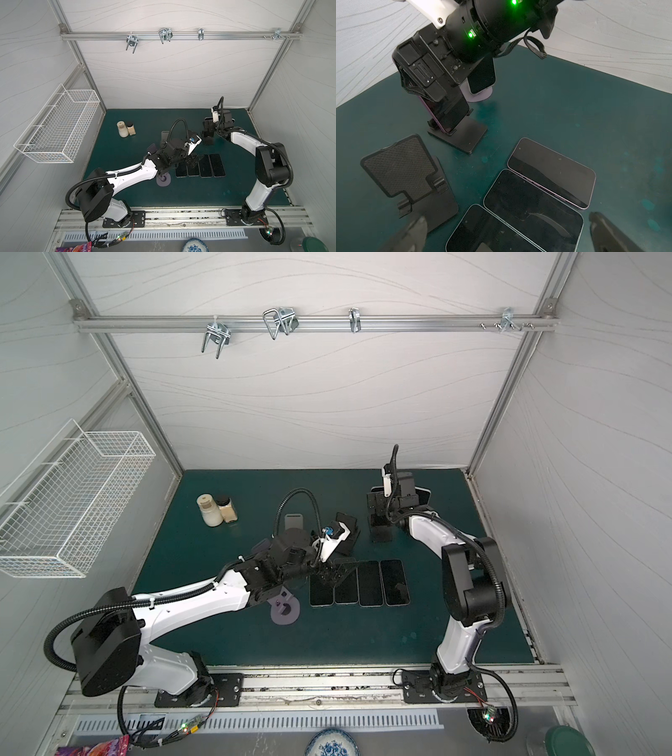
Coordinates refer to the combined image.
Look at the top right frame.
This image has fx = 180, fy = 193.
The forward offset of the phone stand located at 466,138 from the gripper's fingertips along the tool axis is 0.246 meters.
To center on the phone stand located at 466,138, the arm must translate left.
